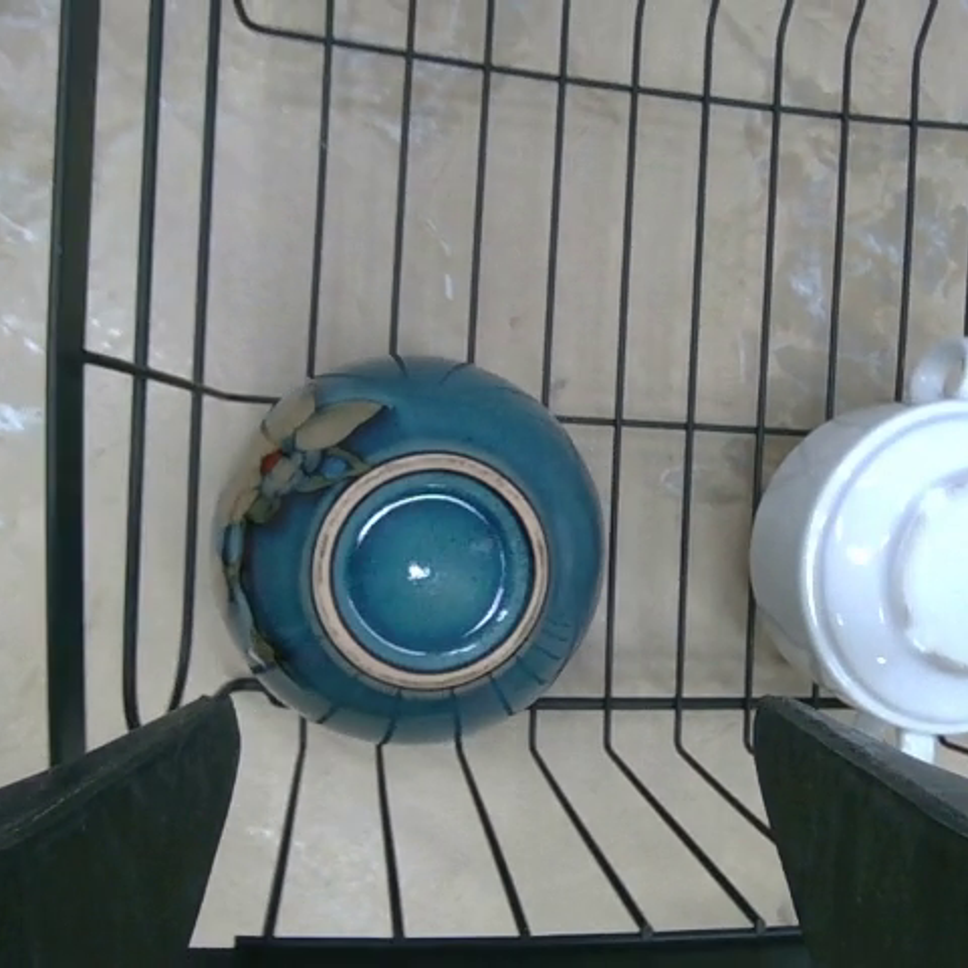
Operator: Dragging the cup to the left in the image: away from the centre or toward the centre?
Robot: toward the centre
Operator: Which side edge of the image, left or right, would the cup reach first if pushed sideways along the shortest route out?
Robot: right
